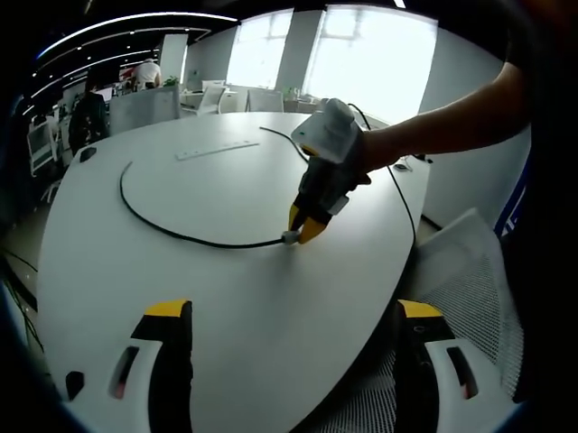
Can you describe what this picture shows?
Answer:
A wide-angle view of an office shows a person's arm and a hand-held gripper with yellow tips holding a grey fitting at the end of a black cable over a white table.
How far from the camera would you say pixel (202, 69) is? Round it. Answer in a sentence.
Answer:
The camera is 4.2 metres from pixel (202, 69).
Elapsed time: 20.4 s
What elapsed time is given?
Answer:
The elapsed time given is 20.4 s.
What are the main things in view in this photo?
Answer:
Table, black cable, grippers, arm, chair, windows
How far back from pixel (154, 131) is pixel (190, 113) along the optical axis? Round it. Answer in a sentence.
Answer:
Pixel (190, 113) sits 1.7 metres further back.
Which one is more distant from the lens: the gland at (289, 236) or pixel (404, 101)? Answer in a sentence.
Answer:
It would be pixel (404, 101).
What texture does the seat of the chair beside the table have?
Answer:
It has a mesh-like, woven texture.
